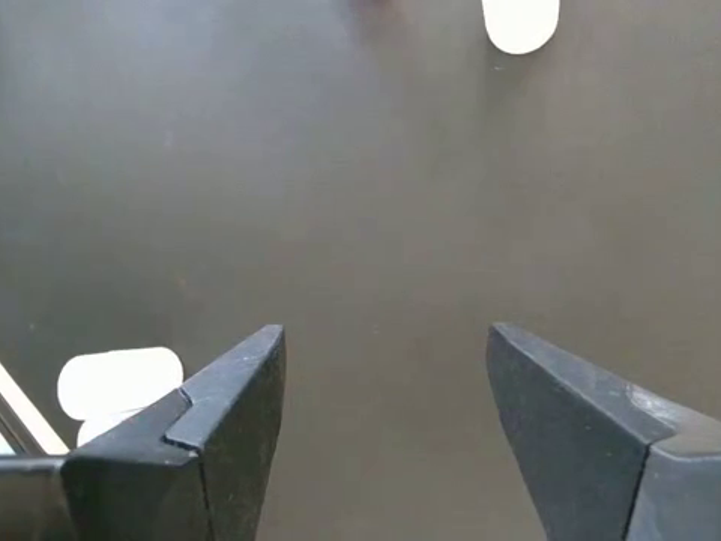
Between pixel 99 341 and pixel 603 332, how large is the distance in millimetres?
301

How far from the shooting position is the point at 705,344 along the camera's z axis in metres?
0.21

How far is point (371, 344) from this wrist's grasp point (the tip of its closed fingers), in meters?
0.15

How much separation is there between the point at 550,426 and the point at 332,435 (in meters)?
0.19

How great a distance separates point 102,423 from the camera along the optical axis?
0.24 metres

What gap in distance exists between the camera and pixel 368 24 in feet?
0.90

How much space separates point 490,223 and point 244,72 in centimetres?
17.9

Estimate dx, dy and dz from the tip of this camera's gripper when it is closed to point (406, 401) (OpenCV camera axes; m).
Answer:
(0.014, 0.048, 0.139)

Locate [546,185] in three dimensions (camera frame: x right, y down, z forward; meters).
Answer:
(0.089, -0.041, 0.236)

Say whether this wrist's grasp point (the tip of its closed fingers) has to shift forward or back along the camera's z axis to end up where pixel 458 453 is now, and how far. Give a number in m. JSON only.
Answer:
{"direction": "forward", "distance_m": 0.128}

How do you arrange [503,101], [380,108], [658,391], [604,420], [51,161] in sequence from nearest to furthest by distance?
[604,420] < [658,391] < [503,101] < [380,108] < [51,161]

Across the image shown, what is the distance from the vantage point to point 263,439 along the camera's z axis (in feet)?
0.27

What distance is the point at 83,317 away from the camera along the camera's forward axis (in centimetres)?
32.9

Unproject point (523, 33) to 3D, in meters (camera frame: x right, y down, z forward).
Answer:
(0.077, -0.111, 0.230)

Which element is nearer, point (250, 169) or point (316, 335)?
point (316, 335)

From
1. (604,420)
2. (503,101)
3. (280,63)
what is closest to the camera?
(604,420)

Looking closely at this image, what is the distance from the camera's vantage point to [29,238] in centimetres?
35.4

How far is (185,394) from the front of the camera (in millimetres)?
71

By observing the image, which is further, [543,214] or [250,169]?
[250,169]

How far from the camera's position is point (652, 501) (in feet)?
0.20

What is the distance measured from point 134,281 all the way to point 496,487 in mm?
247

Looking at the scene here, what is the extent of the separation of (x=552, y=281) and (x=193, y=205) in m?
0.21

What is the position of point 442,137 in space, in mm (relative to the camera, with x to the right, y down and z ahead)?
(42, -69, 255)

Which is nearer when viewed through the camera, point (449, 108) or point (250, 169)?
point (449, 108)

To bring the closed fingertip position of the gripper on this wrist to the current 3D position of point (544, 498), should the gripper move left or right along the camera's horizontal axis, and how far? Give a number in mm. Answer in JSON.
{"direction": "right", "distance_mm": 24}

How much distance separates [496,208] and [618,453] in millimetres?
187

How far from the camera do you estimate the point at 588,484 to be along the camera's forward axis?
0.07m
